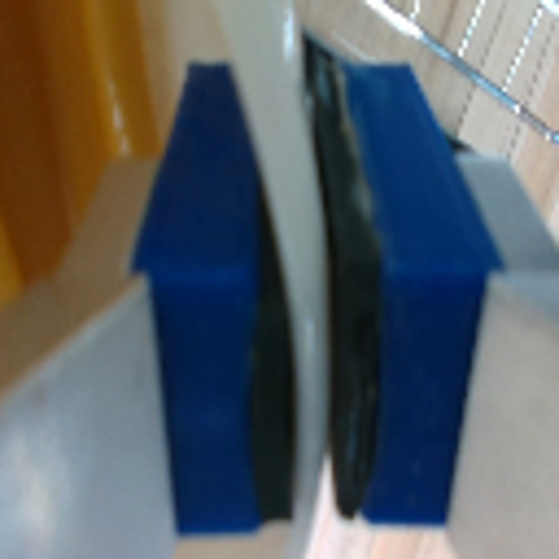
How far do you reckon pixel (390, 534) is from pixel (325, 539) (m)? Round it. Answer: 0.05 m.
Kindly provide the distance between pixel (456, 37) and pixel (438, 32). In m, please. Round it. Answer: 0.01 m.
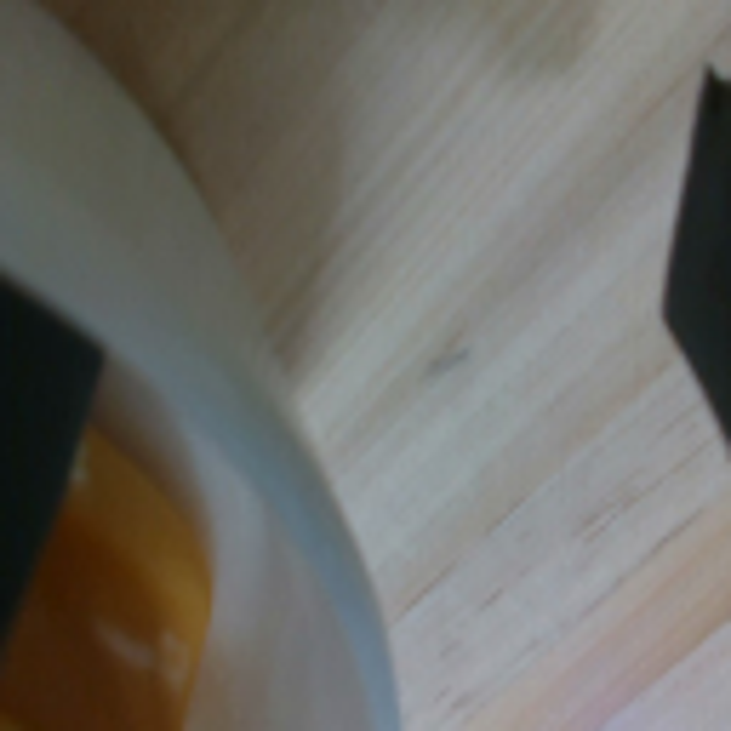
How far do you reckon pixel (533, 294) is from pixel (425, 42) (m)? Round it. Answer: 0.04 m.
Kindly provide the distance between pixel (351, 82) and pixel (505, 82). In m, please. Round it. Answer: 0.02 m.
